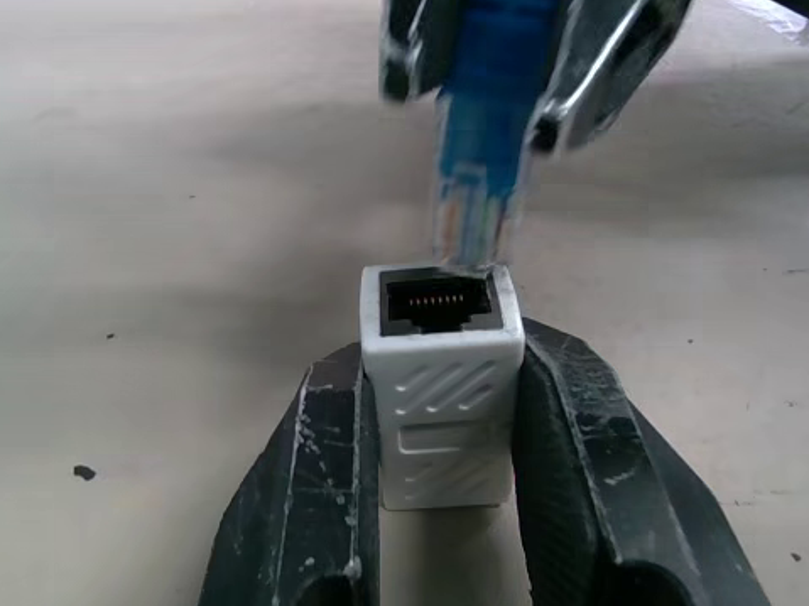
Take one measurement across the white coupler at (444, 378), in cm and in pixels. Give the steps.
Real size ≈ 3.5 cm
Opposite edges: (440, 265), (449, 506)
Size in pixels = sqrt((449 - 440)^2 + (506 - 265)^2) = 241 px
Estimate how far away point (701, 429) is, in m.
0.109
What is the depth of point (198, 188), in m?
0.167
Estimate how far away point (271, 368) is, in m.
0.119
